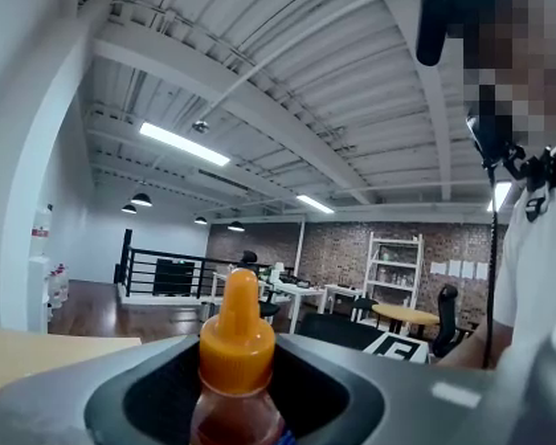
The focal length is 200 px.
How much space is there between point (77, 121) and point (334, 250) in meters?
5.640

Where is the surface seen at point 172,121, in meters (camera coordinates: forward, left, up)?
(2.528, 1.483, 1.552)

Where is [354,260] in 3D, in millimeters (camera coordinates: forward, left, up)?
(4835, -1847, -882)

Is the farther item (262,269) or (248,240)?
(248,240)

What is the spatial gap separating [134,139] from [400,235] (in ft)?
18.243

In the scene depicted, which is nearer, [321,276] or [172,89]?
[172,89]

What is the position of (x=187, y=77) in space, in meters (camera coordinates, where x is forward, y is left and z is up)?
(1.409, 0.709, 1.283)

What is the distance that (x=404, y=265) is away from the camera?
12.528 feet

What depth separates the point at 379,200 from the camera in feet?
15.536

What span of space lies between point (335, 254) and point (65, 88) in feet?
18.140

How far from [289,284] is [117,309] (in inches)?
116.48

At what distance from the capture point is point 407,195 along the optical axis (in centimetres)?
439.6

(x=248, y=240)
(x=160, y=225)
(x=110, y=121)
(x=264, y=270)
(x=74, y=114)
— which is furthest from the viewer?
(x=248, y=240)

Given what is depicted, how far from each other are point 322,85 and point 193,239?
4632 mm

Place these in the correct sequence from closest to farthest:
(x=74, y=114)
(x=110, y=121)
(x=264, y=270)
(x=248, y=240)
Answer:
(x=74, y=114)
(x=110, y=121)
(x=264, y=270)
(x=248, y=240)

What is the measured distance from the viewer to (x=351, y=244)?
4.960 m

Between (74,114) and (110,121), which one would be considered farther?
(110,121)

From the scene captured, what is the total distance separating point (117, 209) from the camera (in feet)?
12.763

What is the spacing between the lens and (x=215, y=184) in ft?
14.089

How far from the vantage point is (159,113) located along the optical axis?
7.612 feet

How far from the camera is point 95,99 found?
1.785 m

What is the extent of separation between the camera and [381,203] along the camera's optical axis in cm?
473.4

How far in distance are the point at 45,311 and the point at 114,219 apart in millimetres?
3575
